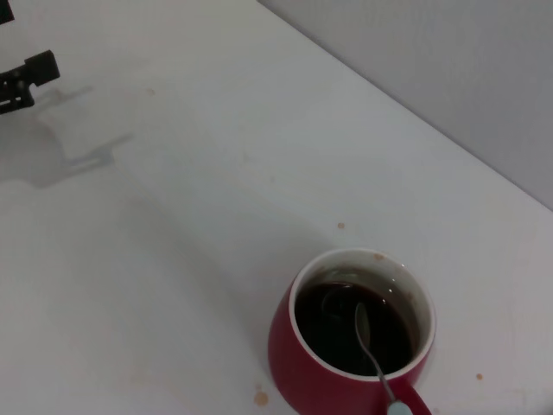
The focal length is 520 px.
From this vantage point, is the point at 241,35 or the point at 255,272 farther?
the point at 241,35

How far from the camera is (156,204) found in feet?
1.333

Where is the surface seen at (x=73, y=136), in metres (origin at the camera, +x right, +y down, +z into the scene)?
(-0.173, -0.060, 0.436)

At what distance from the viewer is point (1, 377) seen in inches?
12.68

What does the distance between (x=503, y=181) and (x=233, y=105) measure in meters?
0.247

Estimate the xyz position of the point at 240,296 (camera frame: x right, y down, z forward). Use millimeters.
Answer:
(-29, 62, 369)

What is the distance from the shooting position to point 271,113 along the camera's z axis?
47.6 cm

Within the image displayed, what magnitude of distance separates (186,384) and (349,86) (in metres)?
0.315

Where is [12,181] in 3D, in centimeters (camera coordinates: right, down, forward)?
(-20.6, -2.0, 40.4)

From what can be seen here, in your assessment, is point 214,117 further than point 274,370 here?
Yes

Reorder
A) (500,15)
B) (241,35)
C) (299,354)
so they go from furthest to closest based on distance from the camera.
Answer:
(241,35), (500,15), (299,354)

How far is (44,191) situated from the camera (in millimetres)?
403

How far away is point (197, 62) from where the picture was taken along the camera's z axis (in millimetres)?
504

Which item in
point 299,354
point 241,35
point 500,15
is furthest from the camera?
point 241,35

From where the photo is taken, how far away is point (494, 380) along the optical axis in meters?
0.354

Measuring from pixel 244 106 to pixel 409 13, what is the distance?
16.0 cm

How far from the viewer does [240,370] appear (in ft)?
1.114

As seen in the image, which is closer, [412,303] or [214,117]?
[412,303]

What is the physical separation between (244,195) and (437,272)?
16.1cm

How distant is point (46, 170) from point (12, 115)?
0.228ft

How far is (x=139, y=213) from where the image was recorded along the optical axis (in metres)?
0.400

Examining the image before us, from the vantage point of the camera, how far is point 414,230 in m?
0.418

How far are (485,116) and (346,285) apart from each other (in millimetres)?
206
